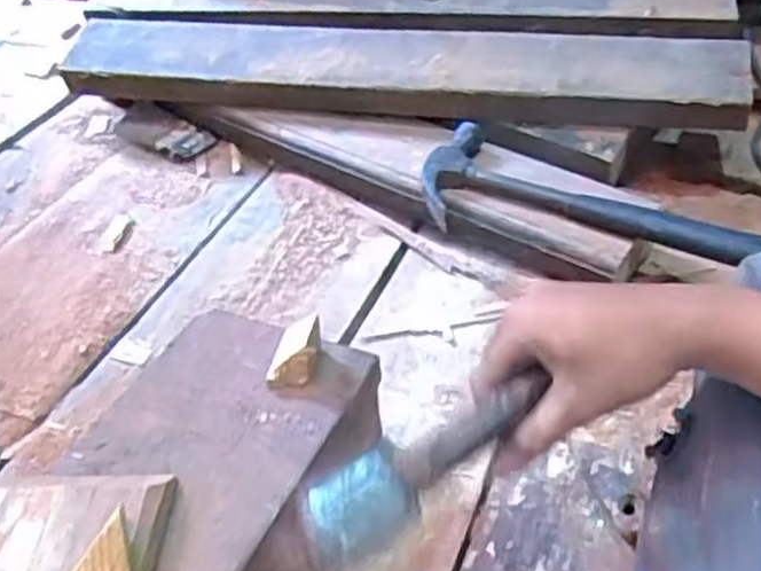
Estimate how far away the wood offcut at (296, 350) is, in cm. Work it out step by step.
Edges: (313, 313), (284, 388)
True size ≈ 5.5 cm
Size in pixels = sqrt((313 - 284)^2 + (388 - 313)^2) = 80 px
Focal length ≈ 820 px
Distance = focal length * true size / size in pixels = 820 * 5.5 / 80 = 56.4 cm
